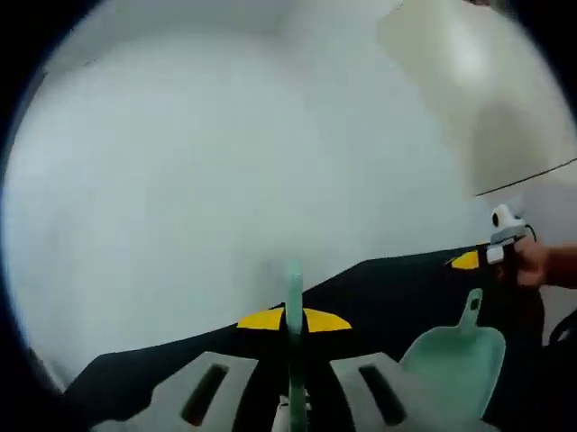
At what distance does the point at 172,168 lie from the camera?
53.9cm

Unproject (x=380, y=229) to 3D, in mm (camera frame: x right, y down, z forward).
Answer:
(361, 31, 751)

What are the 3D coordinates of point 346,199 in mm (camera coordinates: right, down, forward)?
(239, -105, 868)

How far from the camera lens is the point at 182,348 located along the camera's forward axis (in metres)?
0.386

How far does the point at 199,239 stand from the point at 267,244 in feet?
0.774

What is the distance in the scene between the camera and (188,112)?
1.914ft

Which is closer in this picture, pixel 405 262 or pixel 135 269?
pixel 135 269

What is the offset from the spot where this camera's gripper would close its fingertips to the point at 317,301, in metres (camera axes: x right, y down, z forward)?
(0.071, 0.198, 0.427)

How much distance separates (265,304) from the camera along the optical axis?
2.045 feet

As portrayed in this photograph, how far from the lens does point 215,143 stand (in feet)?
2.054

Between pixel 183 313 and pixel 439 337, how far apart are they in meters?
0.659

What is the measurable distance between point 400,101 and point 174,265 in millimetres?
946

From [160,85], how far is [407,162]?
107.6cm

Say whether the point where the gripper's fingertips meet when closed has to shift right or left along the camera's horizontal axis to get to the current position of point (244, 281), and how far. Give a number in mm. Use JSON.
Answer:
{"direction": "left", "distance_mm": 168}

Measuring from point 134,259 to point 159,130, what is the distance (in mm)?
468

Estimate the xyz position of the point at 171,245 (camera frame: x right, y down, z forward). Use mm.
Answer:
(-391, 74, 509)

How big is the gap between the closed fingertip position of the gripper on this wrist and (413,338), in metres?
0.254

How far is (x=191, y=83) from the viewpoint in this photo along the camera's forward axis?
59.3 centimetres

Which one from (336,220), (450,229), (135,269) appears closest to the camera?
(135,269)

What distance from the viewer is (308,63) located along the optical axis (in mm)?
775

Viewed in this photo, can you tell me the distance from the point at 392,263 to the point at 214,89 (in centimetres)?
104.6

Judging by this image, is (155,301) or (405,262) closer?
(155,301)

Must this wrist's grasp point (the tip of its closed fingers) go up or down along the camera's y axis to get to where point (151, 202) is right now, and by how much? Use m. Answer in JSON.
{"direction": "up", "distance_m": 0.112}

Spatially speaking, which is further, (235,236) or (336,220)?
(336,220)

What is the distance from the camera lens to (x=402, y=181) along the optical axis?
61.4cm

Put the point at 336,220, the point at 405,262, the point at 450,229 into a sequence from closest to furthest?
1. the point at 450,229
2. the point at 405,262
3. the point at 336,220

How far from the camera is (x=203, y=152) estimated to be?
0.599m
